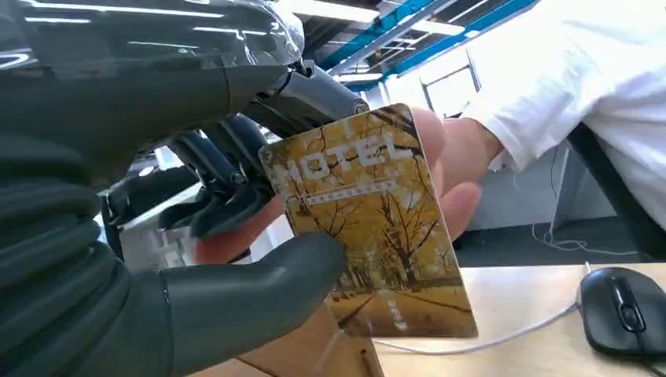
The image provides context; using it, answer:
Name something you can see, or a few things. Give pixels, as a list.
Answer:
- yellow hotel card (378,228)

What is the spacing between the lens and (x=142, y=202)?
3.110 feet
